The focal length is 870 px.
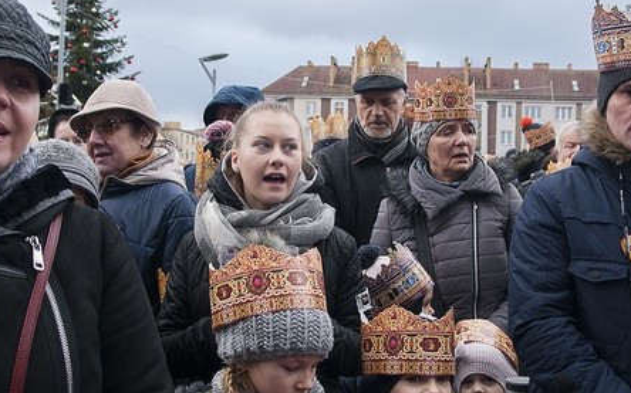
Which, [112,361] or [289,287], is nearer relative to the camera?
[112,361]

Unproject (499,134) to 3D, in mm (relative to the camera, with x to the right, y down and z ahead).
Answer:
(15355, -5212, 72895)

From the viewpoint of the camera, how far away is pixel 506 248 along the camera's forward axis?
4.74 m

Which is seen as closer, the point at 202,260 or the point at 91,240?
the point at 91,240

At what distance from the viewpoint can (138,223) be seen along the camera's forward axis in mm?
4335

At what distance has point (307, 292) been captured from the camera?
3114 mm

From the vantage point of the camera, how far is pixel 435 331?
366 centimetres

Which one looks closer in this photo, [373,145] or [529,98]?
[373,145]

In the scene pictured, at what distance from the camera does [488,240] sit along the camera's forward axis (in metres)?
4.60

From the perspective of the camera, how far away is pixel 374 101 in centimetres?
570

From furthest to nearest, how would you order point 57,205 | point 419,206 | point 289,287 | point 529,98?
1. point 529,98
2. point 419,206
3. point 289,287
4. point 57,205

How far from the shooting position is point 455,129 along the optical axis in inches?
195

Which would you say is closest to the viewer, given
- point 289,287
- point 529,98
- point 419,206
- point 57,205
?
point 57,205

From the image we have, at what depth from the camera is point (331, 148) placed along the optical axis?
5677 millimetres

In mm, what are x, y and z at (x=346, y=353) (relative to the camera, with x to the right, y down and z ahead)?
(122, 629, 3472)

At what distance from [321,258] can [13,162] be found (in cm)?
178

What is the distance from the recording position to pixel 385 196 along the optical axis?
17.0 feet

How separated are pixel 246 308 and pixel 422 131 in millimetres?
2382

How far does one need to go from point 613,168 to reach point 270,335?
1.42m

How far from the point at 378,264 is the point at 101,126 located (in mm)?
1790

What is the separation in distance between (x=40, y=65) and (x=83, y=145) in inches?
146

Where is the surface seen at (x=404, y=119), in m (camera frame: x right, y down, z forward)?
(0.61, -0.52, 5.98)

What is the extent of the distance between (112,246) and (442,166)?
10.1ft
